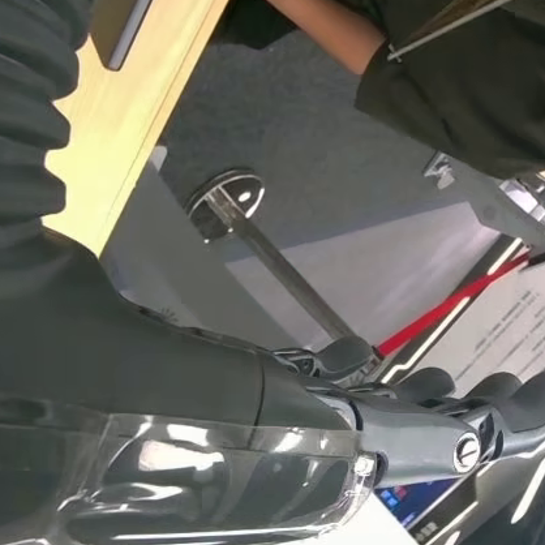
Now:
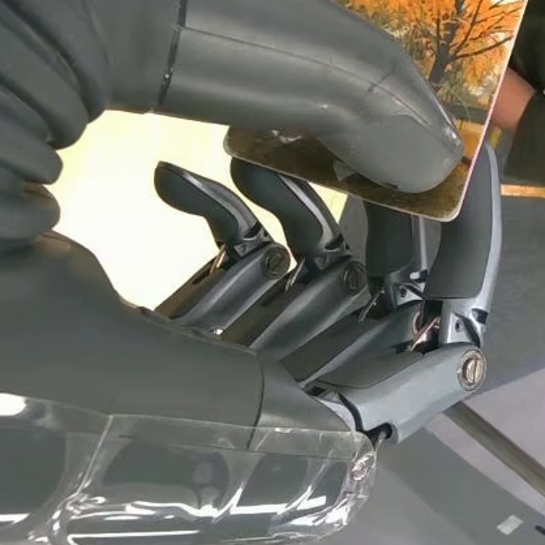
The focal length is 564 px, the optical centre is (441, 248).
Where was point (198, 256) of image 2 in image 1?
hidden
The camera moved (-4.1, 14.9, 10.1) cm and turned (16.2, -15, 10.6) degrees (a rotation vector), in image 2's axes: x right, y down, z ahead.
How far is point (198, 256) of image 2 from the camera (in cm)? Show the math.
Match in image 1: hidden, so can't triangulate
Depth by eye: about 49.5 cm
